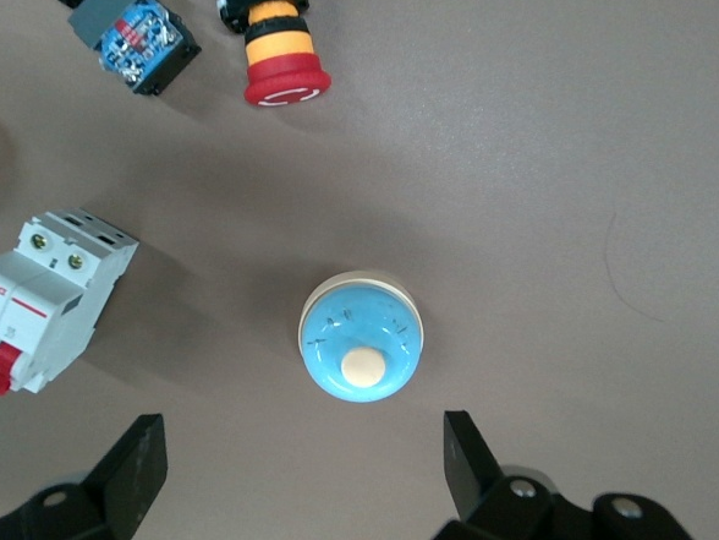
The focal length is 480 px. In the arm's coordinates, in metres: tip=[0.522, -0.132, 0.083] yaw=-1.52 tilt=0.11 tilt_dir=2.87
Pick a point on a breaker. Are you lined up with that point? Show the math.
Breaker: at (29, 306)
Going straight down, the gripper lands at: (315, 348)
Error right in the image ≈ -0.112 m
Error up in the image ≈ 0.032 m
Image right, in the arm's axes = (cos(yaw), sin(yaw)) = (cos(-1.52), sin(-1.52)) = (0.051, -0.999)
Image up, in the arm's axes = (-sin(yaw), cos(yaw)) = (0.999, 0.051)
Move = error right × image right + error up × image up = -0.112 × (0.051, -0.999) + 0.032 × (0.999, 0.051) = (0.026, 0.114) m
Goal = tip + move = (0.522, -0.132) + (0.026, 0.114) = (0.548, -0.018) m
Length of the move = √(0.026² + 0.114²) = 0.117 m
Lined up (within 0.02 m)? 0.117 ≥ 0.02, so no
